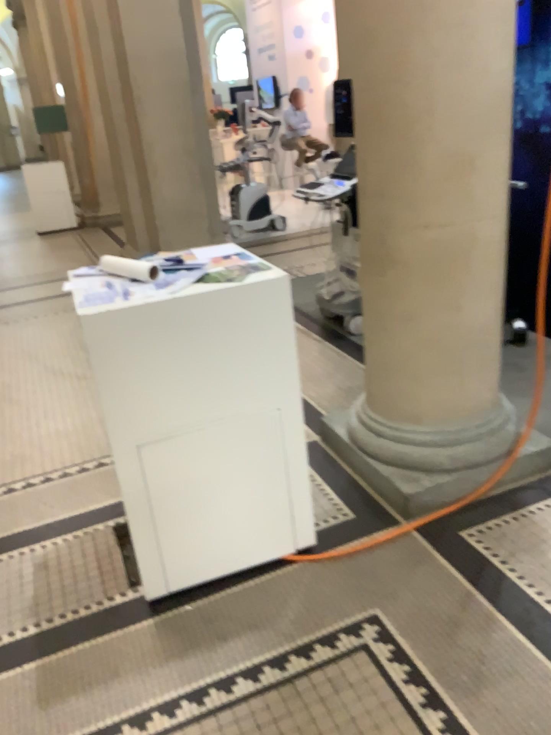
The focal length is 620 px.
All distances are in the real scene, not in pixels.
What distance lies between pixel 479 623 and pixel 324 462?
1.00 m

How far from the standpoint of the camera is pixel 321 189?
3.83 m

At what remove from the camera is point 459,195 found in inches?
79.4

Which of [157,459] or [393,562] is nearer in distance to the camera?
[157,459]

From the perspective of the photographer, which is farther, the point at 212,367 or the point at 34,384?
the point at 34,384

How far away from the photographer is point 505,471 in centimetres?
241

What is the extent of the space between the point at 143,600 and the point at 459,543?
1.08 meters

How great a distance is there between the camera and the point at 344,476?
101 inches

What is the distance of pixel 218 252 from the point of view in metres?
2.09

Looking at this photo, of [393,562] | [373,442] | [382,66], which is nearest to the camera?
[382,66]

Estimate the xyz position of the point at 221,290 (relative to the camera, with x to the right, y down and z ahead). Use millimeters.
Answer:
(-156, -211, 1733)

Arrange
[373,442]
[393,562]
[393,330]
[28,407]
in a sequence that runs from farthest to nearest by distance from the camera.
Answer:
[28,407], [373,442], [393,330], [393,562]

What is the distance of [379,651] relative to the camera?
1742mm

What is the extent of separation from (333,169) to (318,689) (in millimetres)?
3167

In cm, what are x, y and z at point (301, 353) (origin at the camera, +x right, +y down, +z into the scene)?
(15, -8, 383)

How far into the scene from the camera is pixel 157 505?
74.6 inches

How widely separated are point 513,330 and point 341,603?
7.62 ft

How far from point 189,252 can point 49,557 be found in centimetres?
123

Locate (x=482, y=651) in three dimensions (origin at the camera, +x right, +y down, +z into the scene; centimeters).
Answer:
(57, 79, 171)

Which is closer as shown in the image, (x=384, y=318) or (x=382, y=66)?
(x=382, y=66)

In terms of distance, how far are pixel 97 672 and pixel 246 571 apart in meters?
0.55

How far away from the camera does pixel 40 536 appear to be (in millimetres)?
2396

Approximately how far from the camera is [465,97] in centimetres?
190
